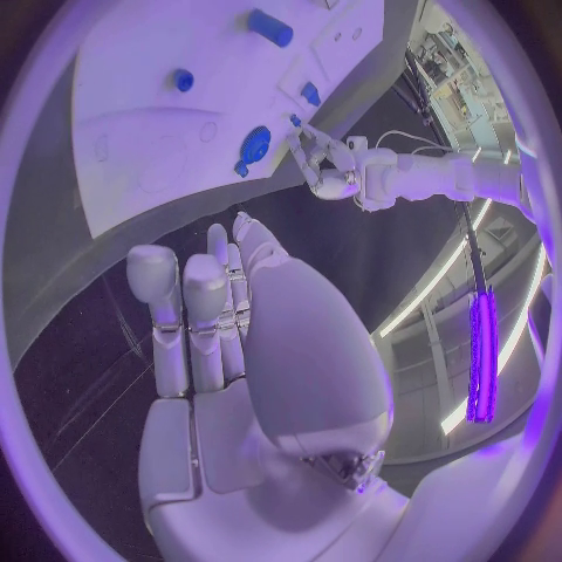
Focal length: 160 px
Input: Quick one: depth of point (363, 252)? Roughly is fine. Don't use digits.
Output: eighty-three centimetres
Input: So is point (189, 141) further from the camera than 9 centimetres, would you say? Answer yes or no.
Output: yes
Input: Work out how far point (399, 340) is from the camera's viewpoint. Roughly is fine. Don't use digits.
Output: two hundred twenty-five centimetres
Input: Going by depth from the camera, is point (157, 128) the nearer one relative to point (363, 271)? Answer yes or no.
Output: yes
